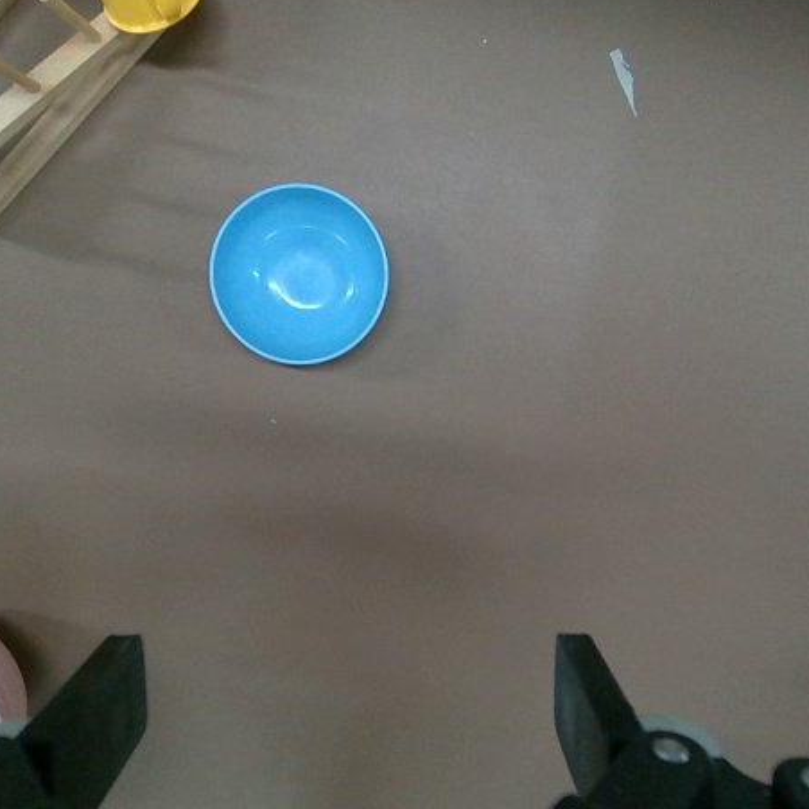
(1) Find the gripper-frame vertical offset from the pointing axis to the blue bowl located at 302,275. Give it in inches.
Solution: Up by 4.6 inches
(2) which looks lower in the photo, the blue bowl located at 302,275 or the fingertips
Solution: The fingertips
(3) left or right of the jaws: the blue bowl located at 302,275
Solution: Left
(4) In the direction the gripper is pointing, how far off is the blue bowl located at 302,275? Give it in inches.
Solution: Roughly 16.0 inches
